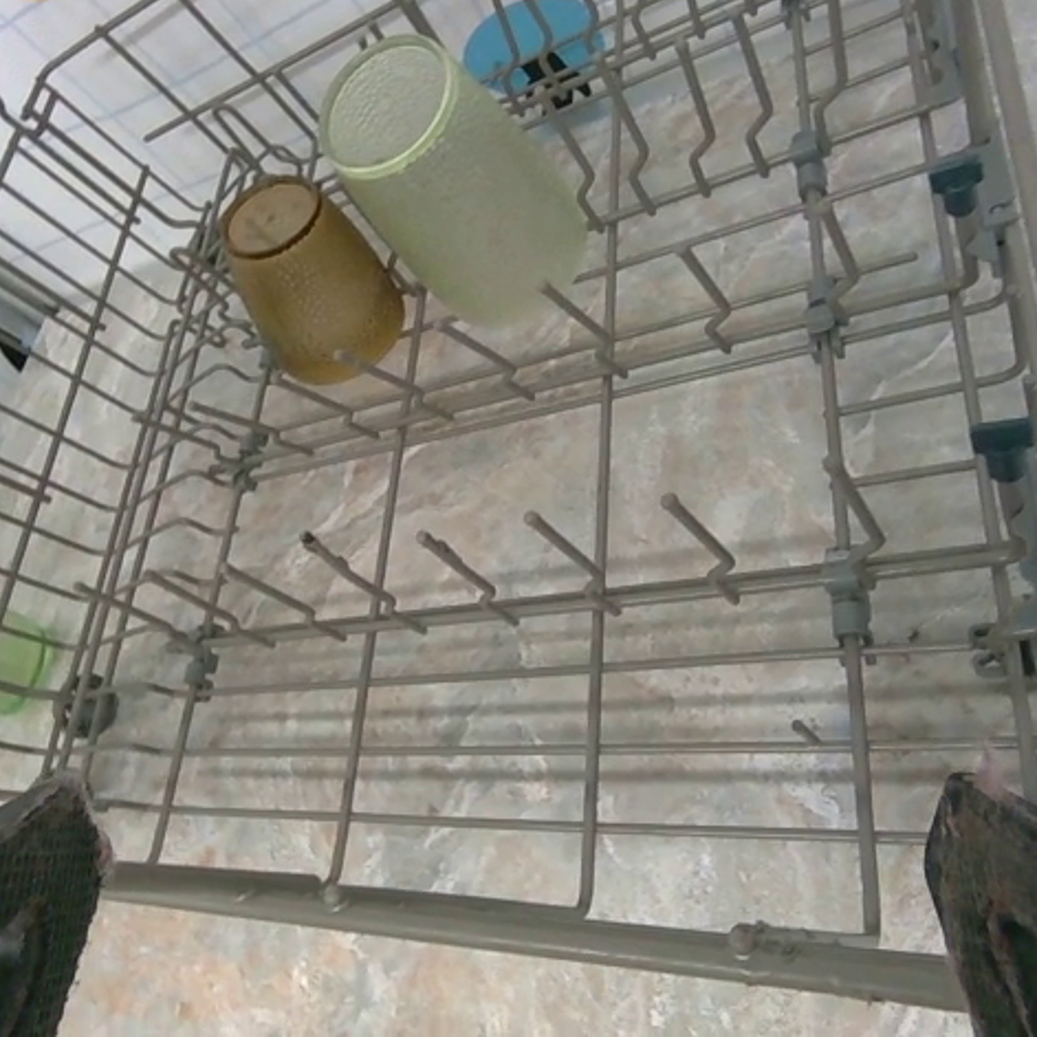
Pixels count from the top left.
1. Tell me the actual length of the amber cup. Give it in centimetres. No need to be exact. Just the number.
9
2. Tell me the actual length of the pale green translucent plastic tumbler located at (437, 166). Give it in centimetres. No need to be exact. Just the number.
12
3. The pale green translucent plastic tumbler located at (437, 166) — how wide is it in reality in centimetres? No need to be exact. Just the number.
7
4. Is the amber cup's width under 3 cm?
no
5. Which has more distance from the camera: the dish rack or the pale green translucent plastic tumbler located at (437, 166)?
dish rack
